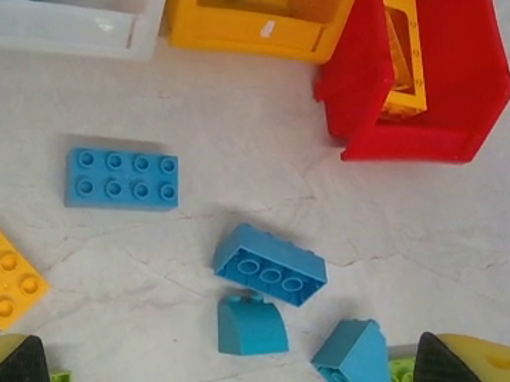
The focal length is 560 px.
Operator: Gust hitting the white bin at column 50, row 23 on its outward-facing side: would it move right or left in the photo?
Robot: right
Operator: If the wrist turned the camera toward the white bin at column 50, row 23, would it be turning left or right?
Robot: left
